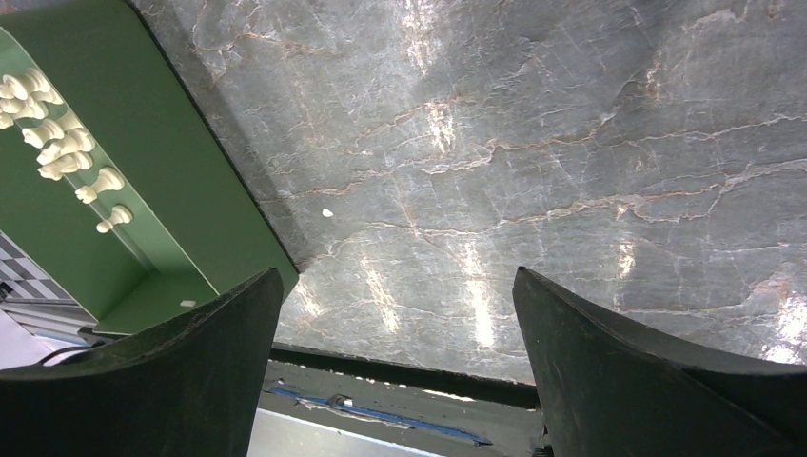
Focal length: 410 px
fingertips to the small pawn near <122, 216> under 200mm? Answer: no
